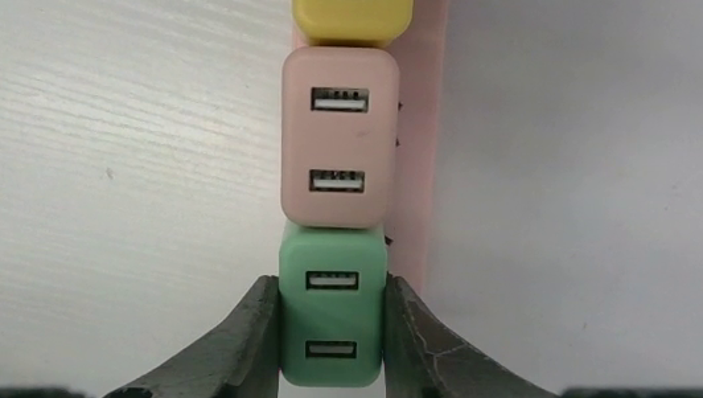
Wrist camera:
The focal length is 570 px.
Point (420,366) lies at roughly 9 centimeters from the camera.
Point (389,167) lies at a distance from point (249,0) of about 9 centimeters.
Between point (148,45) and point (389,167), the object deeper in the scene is point (148,45).
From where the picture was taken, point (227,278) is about 21 centimeters away.
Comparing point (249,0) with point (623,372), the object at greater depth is point (623,372).
